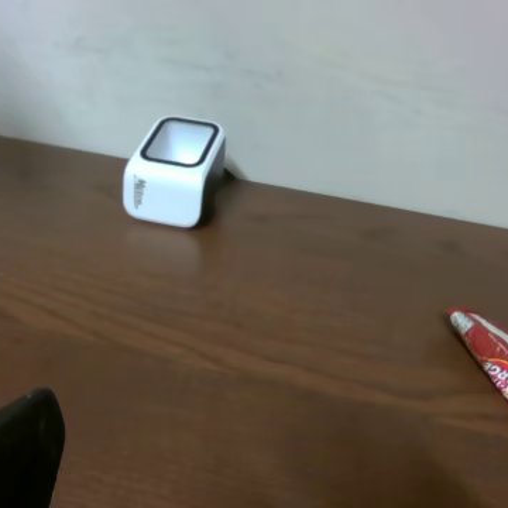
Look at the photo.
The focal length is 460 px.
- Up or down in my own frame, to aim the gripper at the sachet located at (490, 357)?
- Down
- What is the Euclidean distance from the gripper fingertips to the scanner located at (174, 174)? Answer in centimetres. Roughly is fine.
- 42 centimetres
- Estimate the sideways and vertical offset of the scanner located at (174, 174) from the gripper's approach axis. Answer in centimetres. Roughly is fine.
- 11 centimetres to the left and 5 centimetres down
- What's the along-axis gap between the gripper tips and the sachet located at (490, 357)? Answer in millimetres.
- 212 millimetres
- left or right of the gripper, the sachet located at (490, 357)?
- Right
